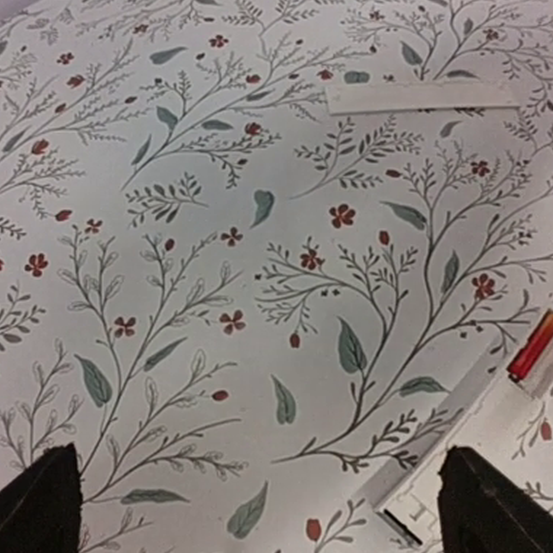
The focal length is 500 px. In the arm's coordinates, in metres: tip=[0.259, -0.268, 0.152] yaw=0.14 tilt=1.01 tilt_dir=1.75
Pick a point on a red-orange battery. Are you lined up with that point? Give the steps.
Red-orange battery: pixel (549, 326)
Where the gripper would land, going straight down: (279, 493)
Gap right in the picture ≈ 0.145 m
Gap up in the picture ≈ 0.071 m
Picture right, in the arm's axes = (cos(yaw), sin(yaw)) = (cos(0.14), sin(0.14)) = (0.990, 0.140)
Picture up, in the arm's axes = (-sin(yaw), cos(yaw)) = (-0.140, 0.990)
Move = gap right × picture right + gap up × picture up = 0.145 × (0.990, 0.140) + 0.071 × (-0.140, 0.990) = (0.134, 0.091) m
Goal = tip + move = (0.259, -0.268) + (0.134, 0.091) = (0.393, -0.177) m
Length of the move = √(0.134² + 0.091²) = 0.162 m
Lined up (within 0.02 m)? 0.162 ≥ 0.02, so no
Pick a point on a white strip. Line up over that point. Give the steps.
White strip: pixel (462, 93)
Where the gripper would land, going straight down: (279, 493)
Gap right in the picture ≈ 0.145 m
Gap up in the picture ≈ 0.265 m
Picture right, in the arm's axes = (cos(yaw), sin(yaw)) = (cos(0.14), sin(0.14)) = (0.990, 0.140)
Picture up, in the arm's axes = (-sin(yaw), cos(yaw)) = (-0.140, 0.990)
Move = gap right × picture right + gap up × picture up = 0.145 × (0.990, 0.140) + 0.265 × (-0.140, 0.990) = (0.106, 0.283) m
Goal = tip + move = (0.259, -0.268) + (0.106, 0.283) = (0.365, 0.015) m
Length of the move = √(0.106² + 0.283²) = 0.302 m
Already lined up (within 0.02 m)? 0.302 ≥ 0.02, so no
